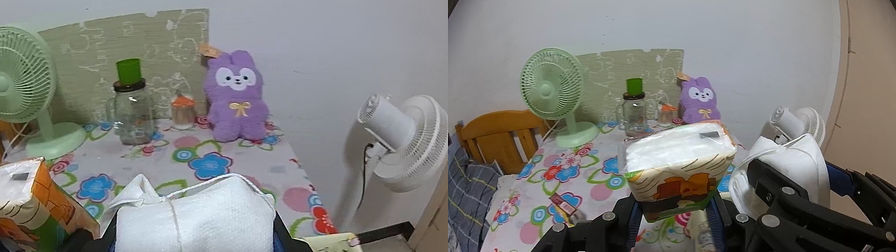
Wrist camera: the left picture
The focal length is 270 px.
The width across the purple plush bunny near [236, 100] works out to 12 centimeters.
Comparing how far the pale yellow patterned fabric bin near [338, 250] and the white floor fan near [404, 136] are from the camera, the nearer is the pale yellow patterned fabric bin.
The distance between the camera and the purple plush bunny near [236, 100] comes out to 57 centimeters.
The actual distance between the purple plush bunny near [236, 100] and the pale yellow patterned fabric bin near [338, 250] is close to 40 centimeters.
